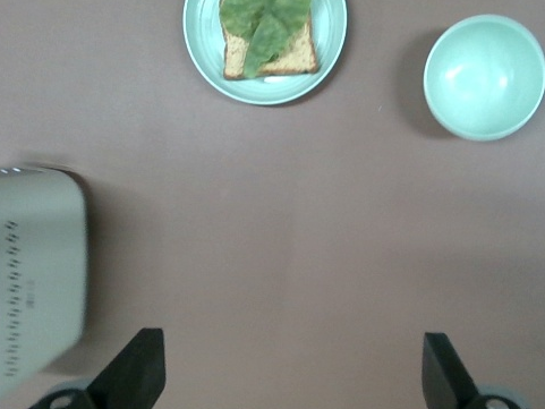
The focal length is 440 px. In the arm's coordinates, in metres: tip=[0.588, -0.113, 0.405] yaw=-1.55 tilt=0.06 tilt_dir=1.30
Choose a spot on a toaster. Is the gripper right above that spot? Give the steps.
Toaster: at (19, 214)
Where the gripper would land: (332, 216)
Gap right in the picture ≈ -0.324 m
Gap up in the picture ≈ 0.023 m
Picture right, in the arm's axes = (cos(yaw), sin(yaw)) = (cos(-1.55), sin(-1.55)) = (0.021, -1.000)
Picture up, in the arm's axes = (-sin(yaw), cos(yaw)) = (1.000, 0.021)
Move = gap right * picture right + gap up * picture up = -0.324 * (0.021, -1.000) + 0.023 * (1.000, 0.021) = (0.016, 0.324) m
Target = tip + move = (0.588, -0.113) + (0.016, 0.324) = (0.604, 0.211) m
Length of the move = sqrt(0.016^2 + 0.324^2) = 0.324 m
Lined up (within 0.02 m)? 0.324 >= 0.02, so no
